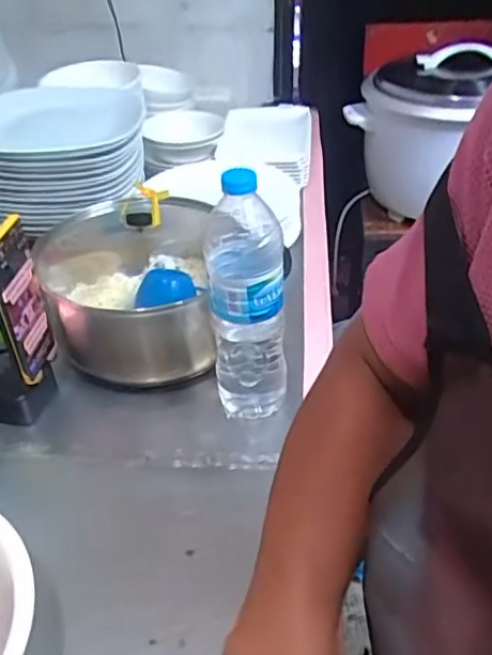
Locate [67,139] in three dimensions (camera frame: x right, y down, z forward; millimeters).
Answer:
(-299, -314, 1068)

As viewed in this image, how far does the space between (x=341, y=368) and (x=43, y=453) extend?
1.259 ft

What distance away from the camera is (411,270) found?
353mm

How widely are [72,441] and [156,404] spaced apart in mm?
103

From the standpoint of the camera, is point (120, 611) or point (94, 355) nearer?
point (120, 611)

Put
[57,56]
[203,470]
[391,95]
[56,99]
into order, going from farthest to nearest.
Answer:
[57,56], [391,95], [56,99], [203,470]

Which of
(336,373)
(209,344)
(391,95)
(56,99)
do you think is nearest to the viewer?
(336,373)

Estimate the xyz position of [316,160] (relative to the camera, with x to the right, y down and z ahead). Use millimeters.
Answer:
(142, -335, 1272)

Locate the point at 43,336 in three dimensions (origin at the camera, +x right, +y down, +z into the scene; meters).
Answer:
(-0.223, 0.010, 0.682)

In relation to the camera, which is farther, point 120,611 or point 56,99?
point 56,99

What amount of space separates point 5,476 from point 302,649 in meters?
0.42

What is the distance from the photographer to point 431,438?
1.024 ft

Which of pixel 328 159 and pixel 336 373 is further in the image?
pixel 328 159

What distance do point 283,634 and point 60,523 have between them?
33.2cm

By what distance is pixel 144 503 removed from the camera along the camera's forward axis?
602 mm

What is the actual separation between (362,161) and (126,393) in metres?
0.80

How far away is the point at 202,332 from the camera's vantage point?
2.273ft

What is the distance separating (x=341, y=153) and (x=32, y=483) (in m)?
0.91

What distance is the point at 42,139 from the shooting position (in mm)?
1027

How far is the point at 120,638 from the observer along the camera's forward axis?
0.50 meters

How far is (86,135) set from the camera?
3.526ft

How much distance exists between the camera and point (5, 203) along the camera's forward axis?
2.874 feet

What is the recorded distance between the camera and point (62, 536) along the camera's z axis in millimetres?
565
